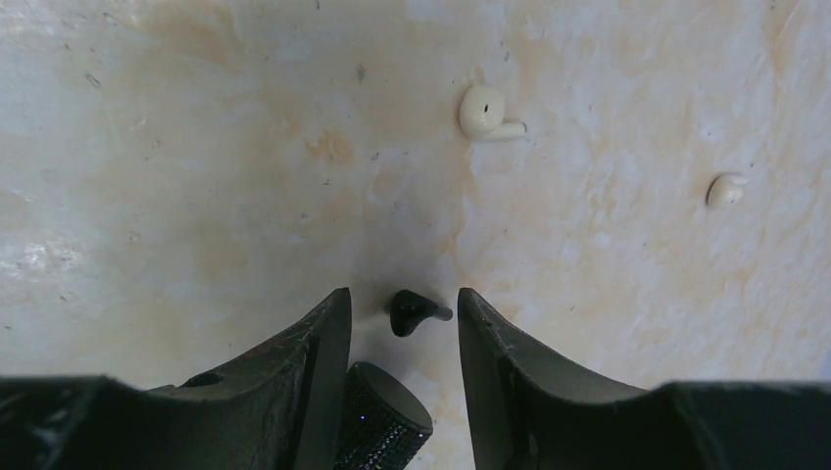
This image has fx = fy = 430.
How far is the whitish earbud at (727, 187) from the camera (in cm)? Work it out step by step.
Physical span: about 2.0 cm
Edges: (721, 206), (732, 173)
Apparent span = sqrt((732 - 721)^2 + (206 - 173)^2) = 35 px
Depth = focal length * physical span / apparent span = 430 * 2.0 / 35 = 24.6 cm
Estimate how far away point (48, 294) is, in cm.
11.6
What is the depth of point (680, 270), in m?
0.256
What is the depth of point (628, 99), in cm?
18.6
